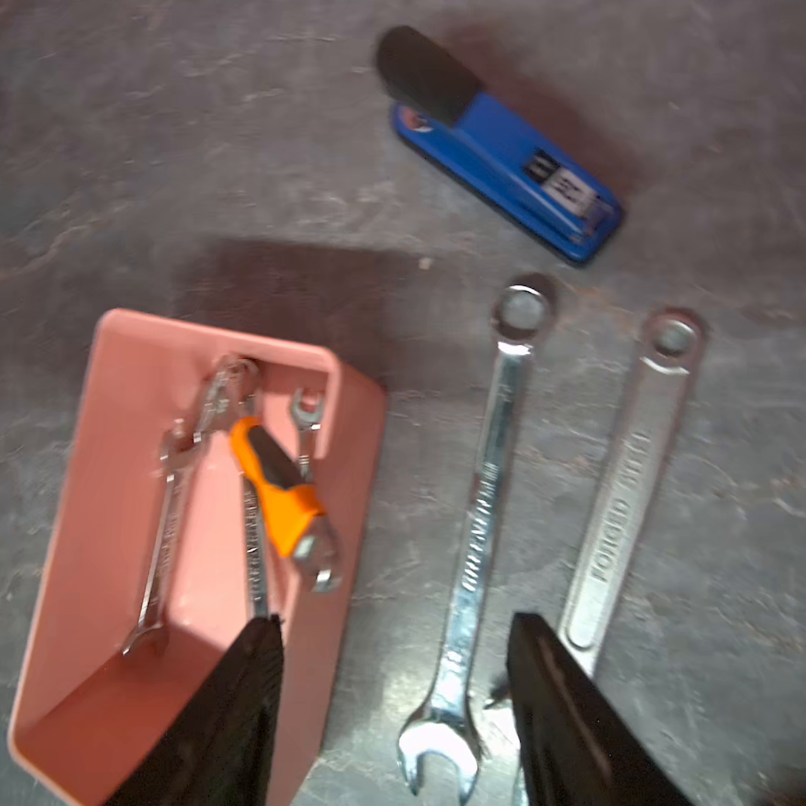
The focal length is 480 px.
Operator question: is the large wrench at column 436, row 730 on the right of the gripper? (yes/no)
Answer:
Yes.
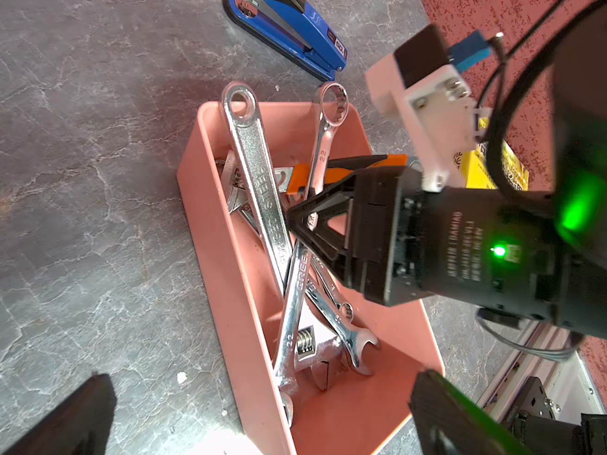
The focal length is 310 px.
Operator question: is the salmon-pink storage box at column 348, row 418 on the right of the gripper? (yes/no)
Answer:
Yes.
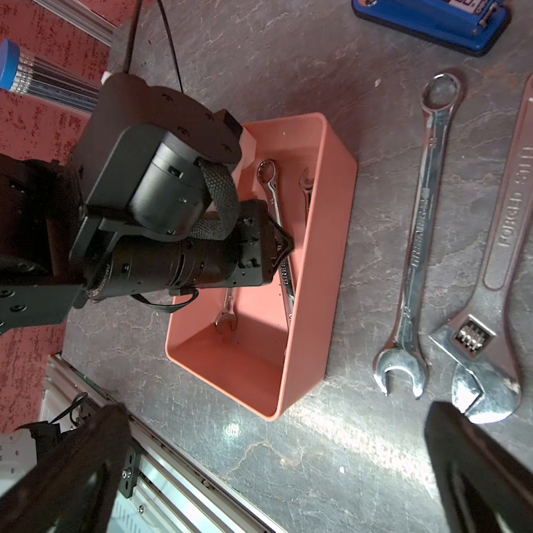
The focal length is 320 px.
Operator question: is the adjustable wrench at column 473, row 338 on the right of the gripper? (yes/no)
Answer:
Yes.
